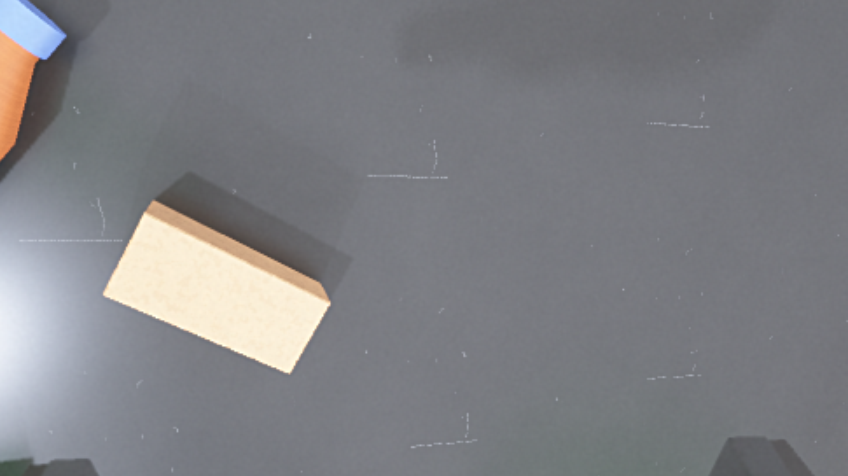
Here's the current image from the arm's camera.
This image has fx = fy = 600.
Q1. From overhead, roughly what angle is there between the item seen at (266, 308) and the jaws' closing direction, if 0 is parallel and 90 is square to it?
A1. 33 degrees

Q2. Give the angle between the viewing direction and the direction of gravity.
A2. 22 degrees

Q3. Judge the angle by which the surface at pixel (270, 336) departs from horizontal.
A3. 0 degrees

